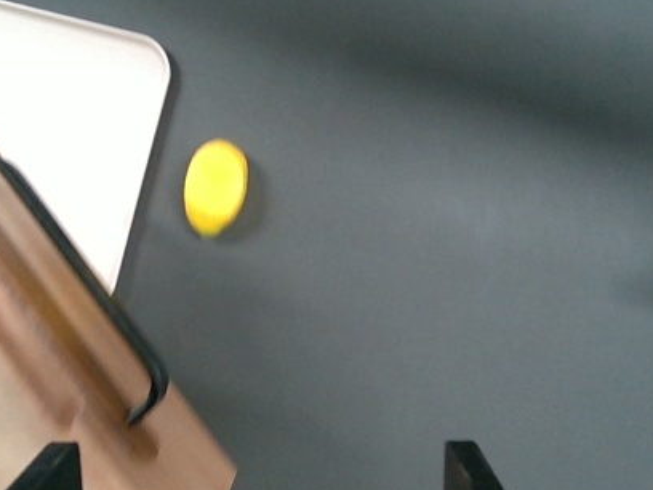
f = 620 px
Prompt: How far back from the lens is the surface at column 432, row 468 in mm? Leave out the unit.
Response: 601

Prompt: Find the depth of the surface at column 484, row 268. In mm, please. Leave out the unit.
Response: 597

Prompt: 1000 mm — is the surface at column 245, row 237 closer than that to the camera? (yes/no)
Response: yes

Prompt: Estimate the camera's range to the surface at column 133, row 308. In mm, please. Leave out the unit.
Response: 592

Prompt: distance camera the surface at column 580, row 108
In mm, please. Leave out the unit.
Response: 594

